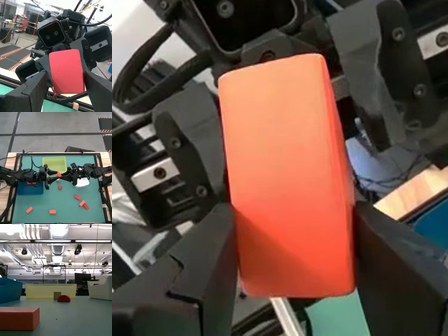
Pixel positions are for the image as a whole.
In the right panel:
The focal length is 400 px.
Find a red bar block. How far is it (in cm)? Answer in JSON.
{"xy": [285, 172], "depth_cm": 9.9}
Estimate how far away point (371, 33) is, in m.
0.145
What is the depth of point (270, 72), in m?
0.102
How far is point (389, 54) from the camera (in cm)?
15.5
